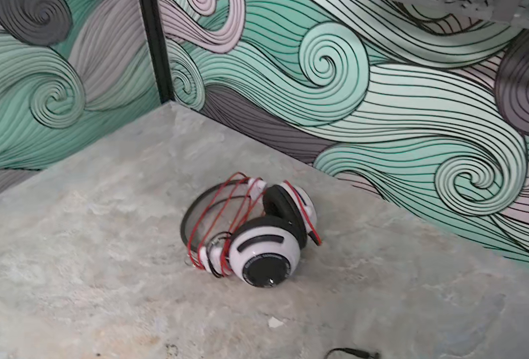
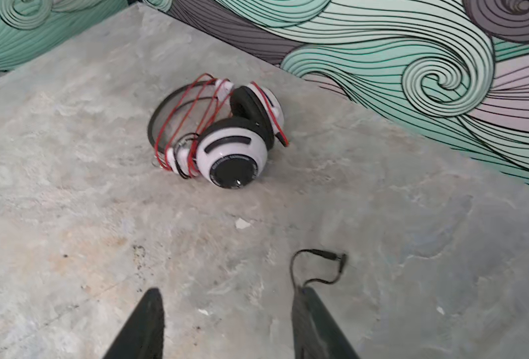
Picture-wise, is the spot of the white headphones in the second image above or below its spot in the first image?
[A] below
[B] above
B
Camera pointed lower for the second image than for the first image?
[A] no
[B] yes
B
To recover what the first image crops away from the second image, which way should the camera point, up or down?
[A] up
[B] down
B
